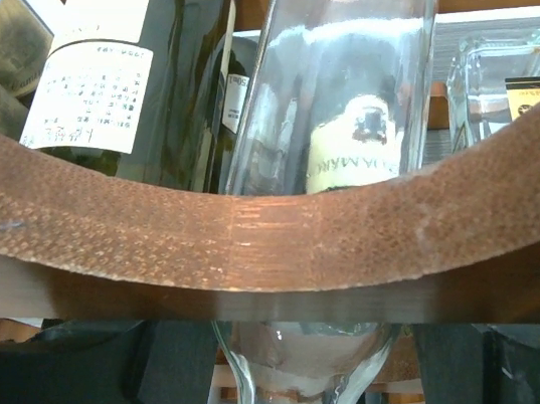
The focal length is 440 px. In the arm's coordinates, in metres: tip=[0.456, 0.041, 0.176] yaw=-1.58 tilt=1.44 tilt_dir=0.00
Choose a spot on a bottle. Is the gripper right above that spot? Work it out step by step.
Bottle: pixel (120, 120)
Spot straight below the gripper: (314, 255)
Gap right in the picture ≈ -0.066 m
Gap up in the picture ≈ 0.043 m
Picture right, in the arm's axes = (cos(yaw), sin(yaw)) = (cos(-1.58), sin(-1.58)) = (-0.009, -1.000)
Picture up, in the arm's axes = (-sin(yaw), cos(yaw)) = (1.000, -0.009)
Move = gap right × picture right + gap up × picture up = -0.066 × (-0.009, -1.000) + 0.043 × (1.000, -0.009) = (0.044, 0.066) m
New position = tip + move = (0.456, 0.041) + (0.044, 0.066) = (0.500, 0.107) m
Length of the move = √(0.044² + 0.066²) = 0.079 m
Lined up (within 0.02 m)? 0.079 ≥ 0.02, so no
